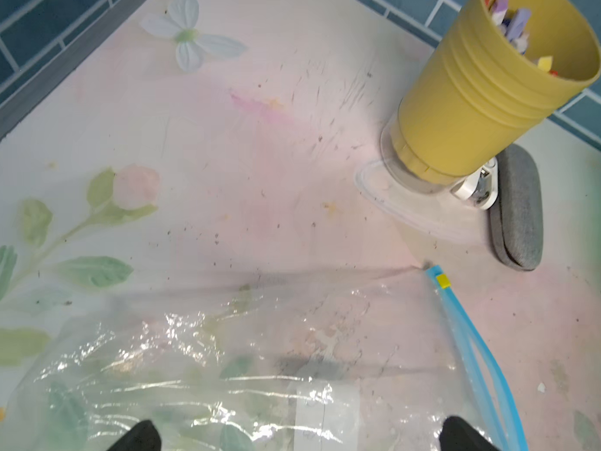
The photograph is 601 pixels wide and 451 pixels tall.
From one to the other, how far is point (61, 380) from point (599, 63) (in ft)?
1.533

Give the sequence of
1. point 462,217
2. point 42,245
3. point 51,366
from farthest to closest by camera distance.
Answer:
point 462,217
point 42,245
point 51,366

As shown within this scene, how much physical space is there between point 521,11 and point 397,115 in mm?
120

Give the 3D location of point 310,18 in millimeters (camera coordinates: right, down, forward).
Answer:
(14, -266, 436)

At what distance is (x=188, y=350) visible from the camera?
0.229 meters

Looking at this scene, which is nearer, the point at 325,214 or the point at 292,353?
the point at 292,353

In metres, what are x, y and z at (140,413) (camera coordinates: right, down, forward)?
(-0.119, 0.130, 0.204)

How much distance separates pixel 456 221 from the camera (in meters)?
0.356

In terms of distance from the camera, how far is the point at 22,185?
25.2cm

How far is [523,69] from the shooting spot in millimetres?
217

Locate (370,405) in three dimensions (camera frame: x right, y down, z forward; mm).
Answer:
(63, 151, 247)

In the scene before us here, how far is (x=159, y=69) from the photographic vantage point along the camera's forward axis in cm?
33.7

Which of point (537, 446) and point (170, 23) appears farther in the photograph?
point (170, 23)

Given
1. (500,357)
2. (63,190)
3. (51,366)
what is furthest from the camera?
(500,357)

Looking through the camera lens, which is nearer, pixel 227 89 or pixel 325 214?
pixel 325 214

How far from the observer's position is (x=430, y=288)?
0.310 m

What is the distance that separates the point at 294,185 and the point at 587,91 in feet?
1.546

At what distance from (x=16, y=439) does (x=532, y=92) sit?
16.83 inches

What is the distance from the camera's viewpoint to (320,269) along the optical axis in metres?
0.287

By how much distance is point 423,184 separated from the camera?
0.332 meters

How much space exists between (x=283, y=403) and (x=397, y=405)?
4.21 inches

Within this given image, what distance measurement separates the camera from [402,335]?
0.921 feet

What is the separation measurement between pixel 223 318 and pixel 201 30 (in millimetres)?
325
